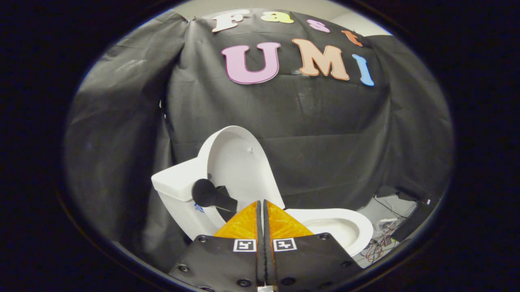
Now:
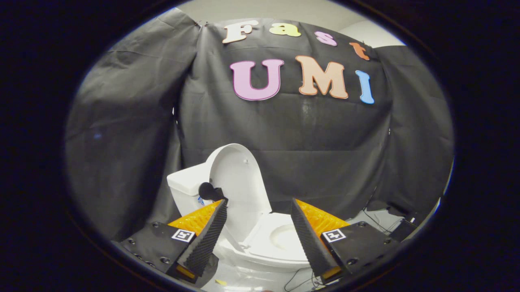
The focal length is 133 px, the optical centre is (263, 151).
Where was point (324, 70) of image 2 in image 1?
[322, 53]
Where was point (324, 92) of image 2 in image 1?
[325, 73]
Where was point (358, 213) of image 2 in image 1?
[369, 200]
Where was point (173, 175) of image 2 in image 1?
[160, 175]
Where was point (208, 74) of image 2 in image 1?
[198, 62]
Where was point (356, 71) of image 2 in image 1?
[352, 55]
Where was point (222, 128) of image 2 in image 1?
[217, 116]
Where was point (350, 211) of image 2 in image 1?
[363, 198]
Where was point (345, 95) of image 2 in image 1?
[346, 77]
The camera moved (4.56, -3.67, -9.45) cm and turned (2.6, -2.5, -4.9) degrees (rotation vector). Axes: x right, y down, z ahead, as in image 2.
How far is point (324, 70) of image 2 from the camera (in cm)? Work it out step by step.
In image 1: (322, 53)
Lens distortion: too large to triangulate
Depth ≈ 60.2 cm
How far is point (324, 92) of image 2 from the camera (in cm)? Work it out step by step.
In image 1: (325, 73)
Lens distortion: too large to triangulate
Depth ≈ 65.3 cm
